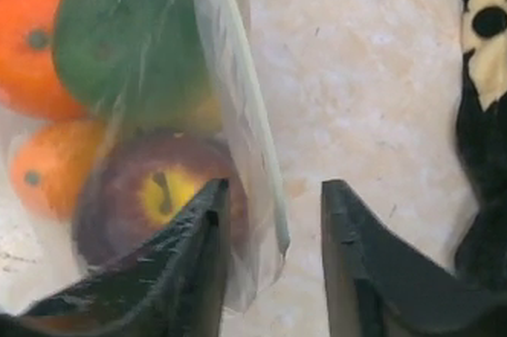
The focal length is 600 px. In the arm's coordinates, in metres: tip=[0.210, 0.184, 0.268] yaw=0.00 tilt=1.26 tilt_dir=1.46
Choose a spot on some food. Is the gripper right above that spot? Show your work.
Food: at (155, 191)
Where the gripper would land: (145, 270)
Gap right in the image ≈ -0.016 m
Gap up in the image ≈ 0.018 m
Image right, in the arm's axes = (cos(yaw), sin(yaw)) = (cos(0.00), sin(0.00)) = (1.000, 0.000)
Image up, in the arm's axes = (-sin(yaw), cos(yaw)) = (0.000, 1.000)
Move = gap right · image right + gap up · image up = -0.016 · (1.000, 0.000) + 0.018 · (0.000, 1.000) = (-0.016, 0.018) m
Target = tip + move = (0.210, 0.184) + (-0.016, 0.018) = (0.194, 0.202) m
Length of the move = √((-0.016)² + 0.018²) = 0.024 m
Lined up (within 0.02 m)? 0.024 ≥ 0.02, so no
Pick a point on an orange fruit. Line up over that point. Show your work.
Orange fruit: at (11, 20)
Where the gripper would land: (145, 270)
Gap right in the image ≈ -0.085 m
Gap up in the image ≈ 0.099 m
Image right, in the arm's axes = (cos(yaw), sin(yaw)) = (cos(0.00), sin(0.00)) = (1.000, 0.000)
Image up, in the arm's axes = (-sin(yaw), cos(yaw)) = (0.000, 1.000)
Move = gap right · image right + gap up · image up = -0.085 · (1.000, 0.000) + 0.099 · (0.000, 1.000) = (-0.085, 0.099) m
Target = tip + move = (0.210, 0.184) + (-0.085, 0.099) = (0.125, 0.283) m
Length of the move = √((-0.085)² + 0.099²) = 0.130 m
Lined up to begin with (within 0.02 m)? 0.130 ≥ 0.02, so no
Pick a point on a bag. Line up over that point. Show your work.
Bag: at (106, 28)
Where the gripper would land: (145, 270)
Gap right in the image ≈ -0.044 m
Gap up in the image ≈ 0.079 m
Image right, in the arm's axes = (cos(yaw), sin(yaw)) = (cos(0.00), sin(0.00)) = (1.000, 0.000)
Image up, in the arm's axes = (-sin(yaw), cos(yaw)) = (0.000, 1.000)
Move = gap right · image right + gap up · image up = -0.044 · (1.000, 0.000) + 0.079 · (0.000, 1.000) = (-0.044, 0.079) m
Target = tip + move = (0.210, 0.184) + (-0.044, 0.079) = (0.166, 0.263) m
Length of the move = √((-0.044)² + 0.079²) = 0.090 m
Lined up to begin with (within 0.02 m)? 0.090 ≥ 0.02, so no
